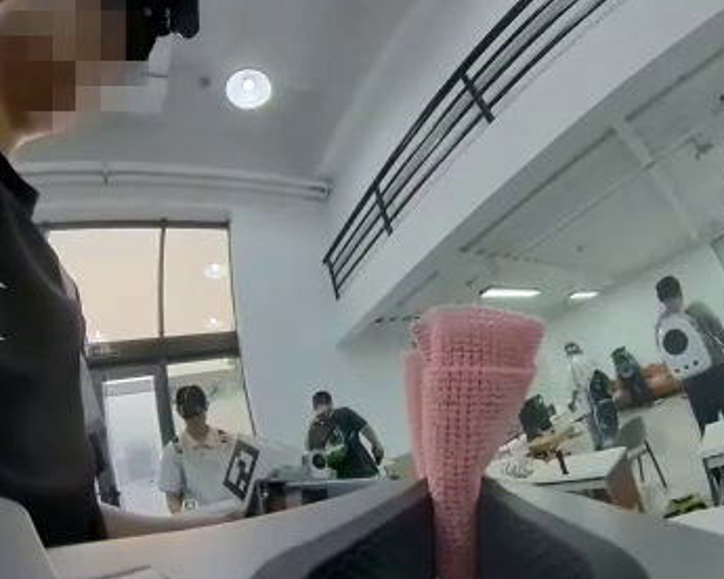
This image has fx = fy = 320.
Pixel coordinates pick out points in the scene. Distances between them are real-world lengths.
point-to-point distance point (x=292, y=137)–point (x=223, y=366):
3.50 meters
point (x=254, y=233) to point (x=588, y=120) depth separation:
3.35 meters
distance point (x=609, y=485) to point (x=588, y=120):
2.21 meters
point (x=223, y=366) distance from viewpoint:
4.03 meters
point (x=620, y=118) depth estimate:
1.49 meters
